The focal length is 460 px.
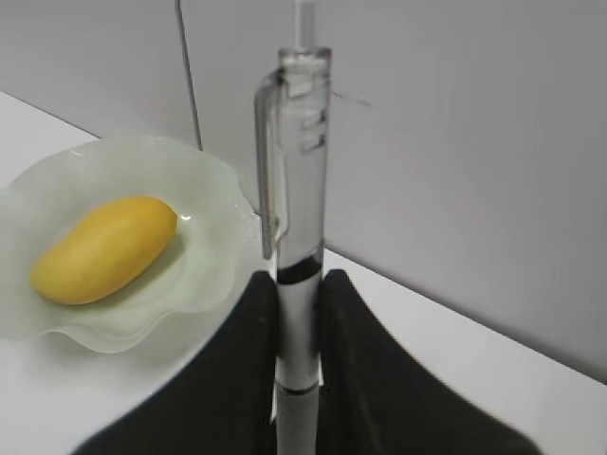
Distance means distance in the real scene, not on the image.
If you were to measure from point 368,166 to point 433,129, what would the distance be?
0.205 feet

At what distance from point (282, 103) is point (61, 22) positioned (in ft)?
1.425

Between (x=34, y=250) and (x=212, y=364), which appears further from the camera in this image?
(x=34, y=250)

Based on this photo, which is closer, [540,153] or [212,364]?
[212,364]

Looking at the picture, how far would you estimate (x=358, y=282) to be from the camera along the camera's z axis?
40.9 centimetres

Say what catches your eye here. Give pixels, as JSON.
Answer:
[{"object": "clear pen", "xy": [296, 228]}]

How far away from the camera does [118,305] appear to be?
0.385 metres

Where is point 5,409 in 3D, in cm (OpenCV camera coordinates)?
(-20.9, 13.9, 32.5)

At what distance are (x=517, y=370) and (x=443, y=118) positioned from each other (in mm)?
208

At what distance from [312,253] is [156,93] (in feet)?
1.203

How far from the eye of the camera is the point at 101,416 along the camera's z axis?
0.326m

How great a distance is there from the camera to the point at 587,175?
270 millimetres

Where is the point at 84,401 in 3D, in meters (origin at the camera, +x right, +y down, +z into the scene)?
(-0.156, 0.136, 0.333)

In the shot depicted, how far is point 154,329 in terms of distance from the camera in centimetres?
37.1

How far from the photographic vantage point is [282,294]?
0.358ft

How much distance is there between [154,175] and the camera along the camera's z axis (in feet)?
1.476

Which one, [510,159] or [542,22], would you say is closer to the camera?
[542,22]

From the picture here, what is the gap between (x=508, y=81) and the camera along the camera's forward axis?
259 millimetres
